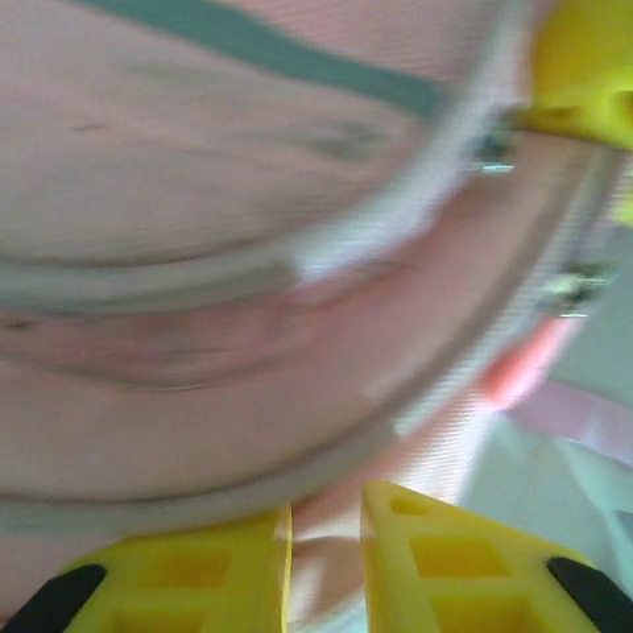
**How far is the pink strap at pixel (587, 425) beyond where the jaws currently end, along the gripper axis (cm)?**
12.3 cm

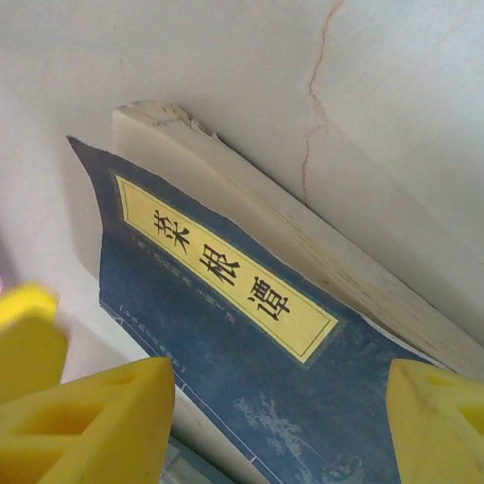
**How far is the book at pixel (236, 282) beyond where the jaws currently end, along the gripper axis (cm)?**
5.2 cm

